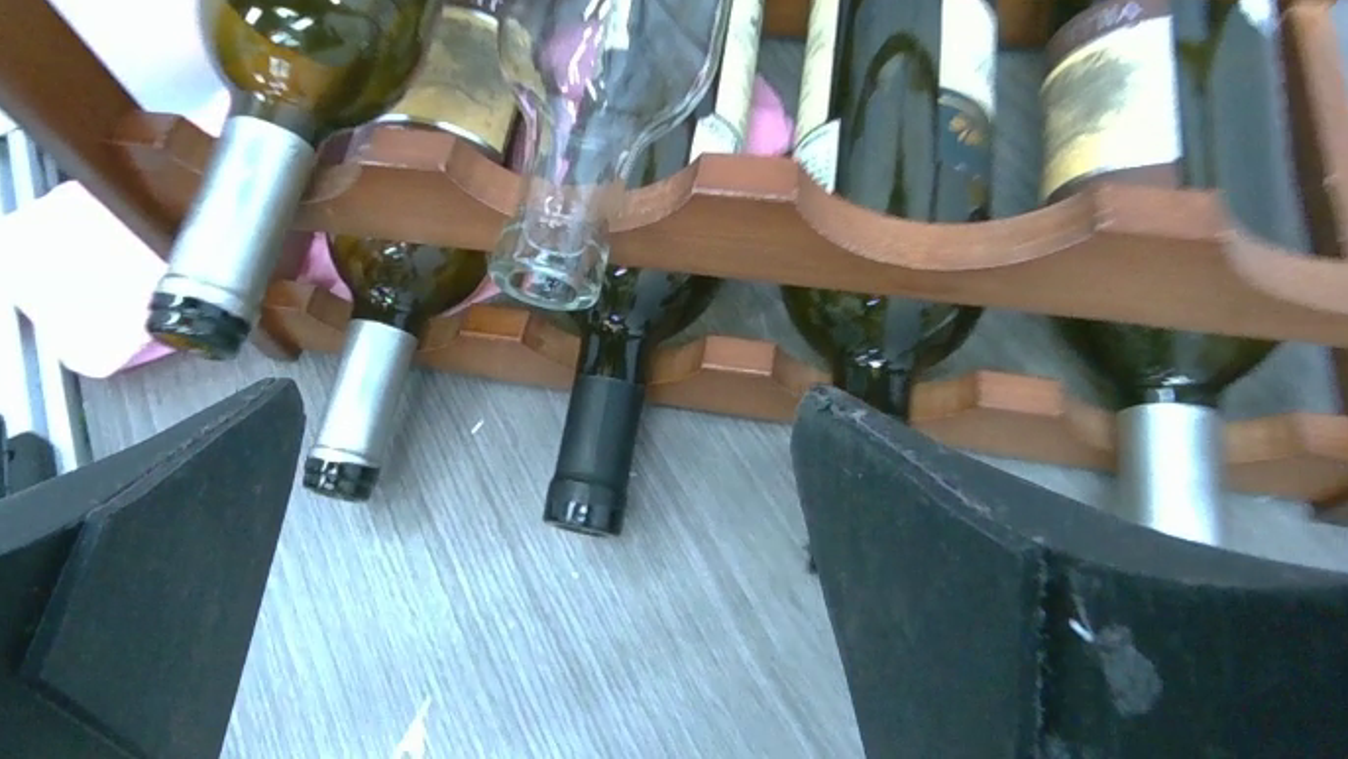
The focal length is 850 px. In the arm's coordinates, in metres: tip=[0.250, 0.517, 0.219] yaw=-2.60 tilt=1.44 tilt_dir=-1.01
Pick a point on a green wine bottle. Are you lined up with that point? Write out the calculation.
Green wine bottle: pixel (313, 32)
Spot straight below the gripper: (628, 631)
Error right in the picture ≈ -0.075 m
Error up in the picture ≈ 0.141 m
Picture right, in the arm's axes = (cos(yaw), sin(yaw)) = (cos(-2.60), sin(-2.60)) = (-0.857, -0.516)
Picture up, in the arm's axes = (-sin(yaw), cos(yaw)) = (0.516, -0.857)
Move = error right × picture right + error up × picture up = -0.075 × (-0.857, -0.516) + 0.141 × (0.516, -0.857) = (0.137, -0.082) m
New position = tip + move = (0.250, 0.517) + (0.137, -0.082) = (0.387, 0.435) m
Distance to move = √(0.137² + (-0.082)²) = 0.160 m
Lined up (within 0.02 m)? 0.160 ≥ 0.02, so no
